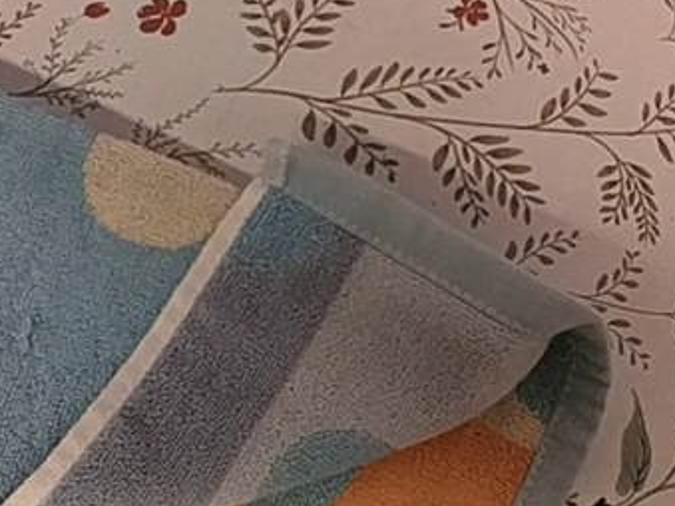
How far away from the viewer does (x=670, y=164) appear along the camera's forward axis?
221 mm

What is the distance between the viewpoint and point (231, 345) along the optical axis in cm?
17.9

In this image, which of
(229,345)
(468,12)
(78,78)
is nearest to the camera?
(229,345)

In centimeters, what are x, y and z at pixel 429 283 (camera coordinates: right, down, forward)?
(2.5, 0.8, 18.3)

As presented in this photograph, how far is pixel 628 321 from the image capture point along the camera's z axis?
205 millimetres

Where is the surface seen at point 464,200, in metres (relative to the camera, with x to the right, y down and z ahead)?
(0.040, -0.016, 0.209)

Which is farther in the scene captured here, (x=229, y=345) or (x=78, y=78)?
(x=78, y=78)

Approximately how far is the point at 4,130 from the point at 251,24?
0.287 ft

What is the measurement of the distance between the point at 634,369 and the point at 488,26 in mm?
126

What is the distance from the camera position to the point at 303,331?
0.592 ft

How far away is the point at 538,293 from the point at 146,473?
11.6 cm

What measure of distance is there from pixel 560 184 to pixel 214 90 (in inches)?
4.58

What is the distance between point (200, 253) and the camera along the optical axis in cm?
18.6

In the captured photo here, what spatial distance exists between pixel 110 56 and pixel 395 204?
10.6 cm

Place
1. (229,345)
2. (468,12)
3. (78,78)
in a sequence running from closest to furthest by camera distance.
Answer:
(229,345) < (78,78) < (468,12)

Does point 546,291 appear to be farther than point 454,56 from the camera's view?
No

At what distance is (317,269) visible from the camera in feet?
0.599

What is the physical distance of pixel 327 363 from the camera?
18.0 cm

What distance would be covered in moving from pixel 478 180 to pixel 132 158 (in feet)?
0.351

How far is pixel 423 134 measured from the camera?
213mm

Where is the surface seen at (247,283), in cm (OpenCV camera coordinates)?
(-2.4, 0.8, 18.2)

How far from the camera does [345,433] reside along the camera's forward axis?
0.179 m
